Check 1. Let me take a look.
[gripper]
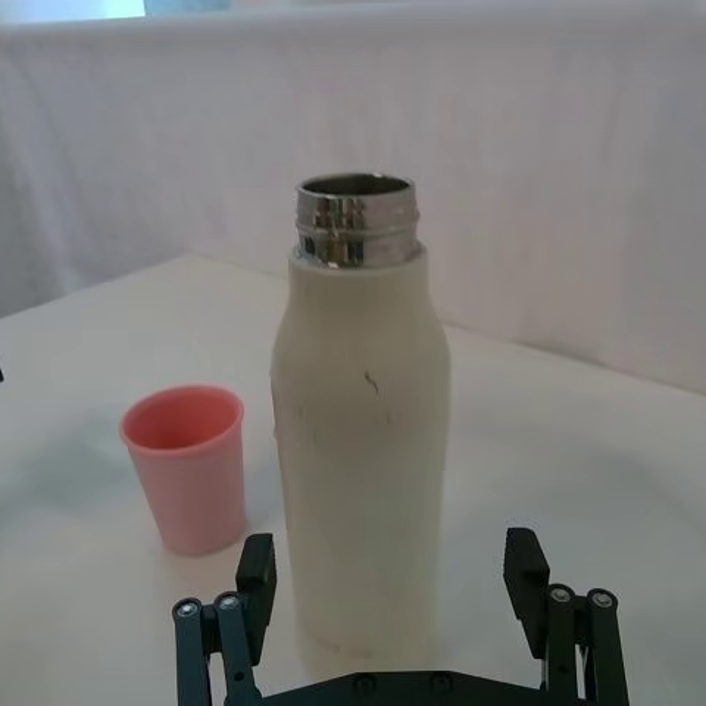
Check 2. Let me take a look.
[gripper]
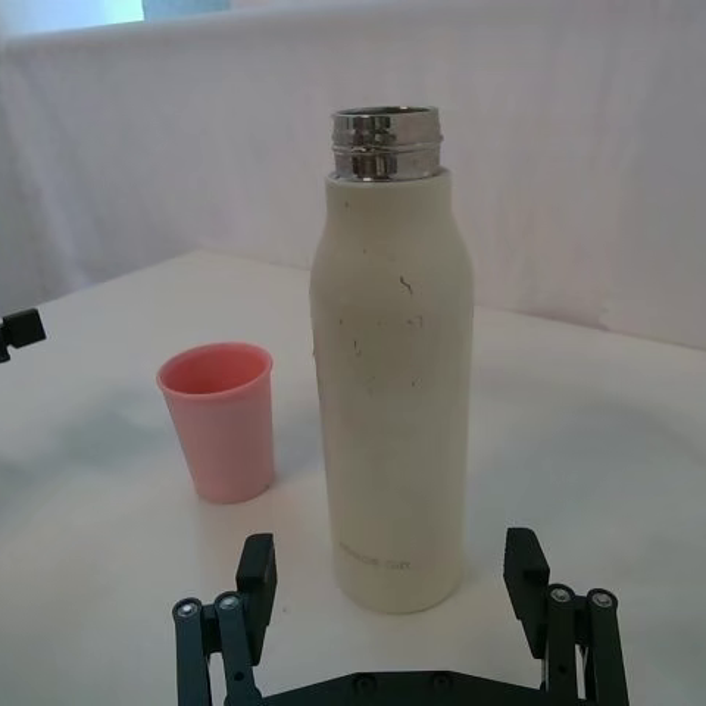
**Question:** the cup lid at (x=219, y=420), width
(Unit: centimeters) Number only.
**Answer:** 5.6

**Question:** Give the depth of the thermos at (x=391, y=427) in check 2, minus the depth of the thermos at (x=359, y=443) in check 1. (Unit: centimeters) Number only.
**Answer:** 3.2

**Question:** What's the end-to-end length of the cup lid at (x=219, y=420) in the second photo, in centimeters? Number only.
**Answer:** 10.1

